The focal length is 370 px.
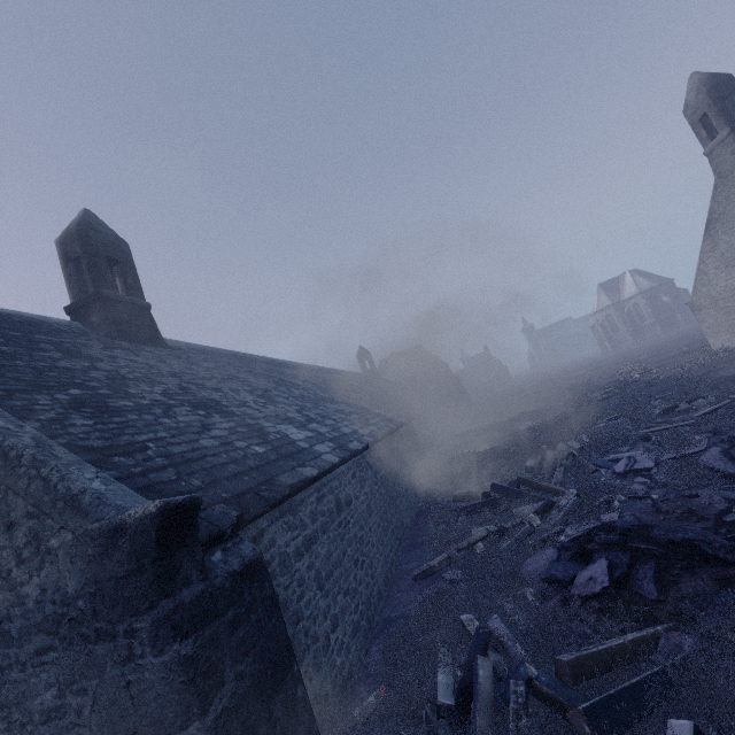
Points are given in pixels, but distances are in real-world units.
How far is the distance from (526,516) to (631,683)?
4.53 metres

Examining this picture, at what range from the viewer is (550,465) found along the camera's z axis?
1006cm

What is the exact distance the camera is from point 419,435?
19.9 meters

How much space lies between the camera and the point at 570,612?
423 centimetres

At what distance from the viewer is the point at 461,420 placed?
140ft

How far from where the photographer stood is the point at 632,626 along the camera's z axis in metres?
4.08

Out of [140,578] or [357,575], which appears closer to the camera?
[140,578]

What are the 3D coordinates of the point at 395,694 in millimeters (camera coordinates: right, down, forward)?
(332, 3851, 4332)

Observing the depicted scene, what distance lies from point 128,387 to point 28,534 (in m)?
4.10

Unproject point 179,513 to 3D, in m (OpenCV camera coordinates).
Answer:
(-1.47, 1.15, 2.88)

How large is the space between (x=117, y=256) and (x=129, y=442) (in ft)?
32.9

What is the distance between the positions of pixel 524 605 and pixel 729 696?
226 centimetres

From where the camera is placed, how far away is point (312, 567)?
5289mm

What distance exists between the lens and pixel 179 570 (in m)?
2.86

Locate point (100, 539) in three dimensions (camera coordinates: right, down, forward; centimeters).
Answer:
(-207, 133, 285)

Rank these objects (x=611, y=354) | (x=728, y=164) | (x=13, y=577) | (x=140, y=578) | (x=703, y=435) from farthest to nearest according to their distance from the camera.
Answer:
(x=611, y=354), (x=728, y=164), (x=703, y=435), (x=13, y=577), (x=140, y=578)

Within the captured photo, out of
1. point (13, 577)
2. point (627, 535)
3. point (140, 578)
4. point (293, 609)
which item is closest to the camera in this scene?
point (140, 578)

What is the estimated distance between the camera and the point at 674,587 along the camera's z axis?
400 centimetres

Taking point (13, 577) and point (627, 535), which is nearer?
point (13, 577)

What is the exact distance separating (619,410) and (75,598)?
53.5ft

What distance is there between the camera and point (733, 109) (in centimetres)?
1672

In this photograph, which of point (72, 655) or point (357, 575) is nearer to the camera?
point (72, 655)

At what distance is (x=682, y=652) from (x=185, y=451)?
593 cm
